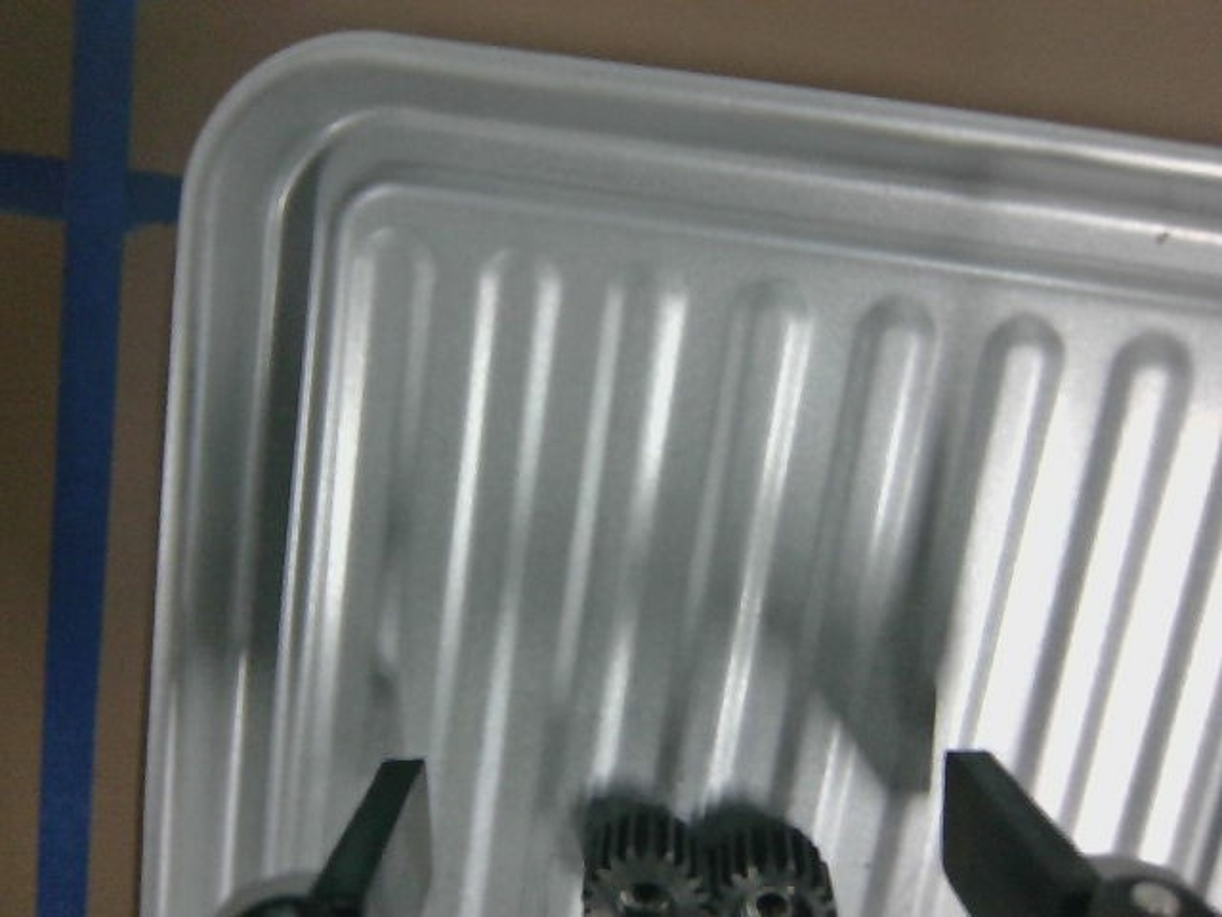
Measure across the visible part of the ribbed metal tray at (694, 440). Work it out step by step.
Real span ~ 12.2 cm
Edges: (682, 75), (682, 812)
Span in the image = 812 - 75 = 737 px
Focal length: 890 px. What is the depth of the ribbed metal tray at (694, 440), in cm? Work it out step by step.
Depth = focal length * real span / span in the image = 890 * 12.2 / 737 = 14.7 cm
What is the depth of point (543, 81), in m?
0.131
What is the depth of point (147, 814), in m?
0.163
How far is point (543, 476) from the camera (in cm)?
14.8
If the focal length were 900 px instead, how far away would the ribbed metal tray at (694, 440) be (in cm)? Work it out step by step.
Depth = focal length * real span / span in the image = 900 * 12.2 / 737 = 14.9 cm
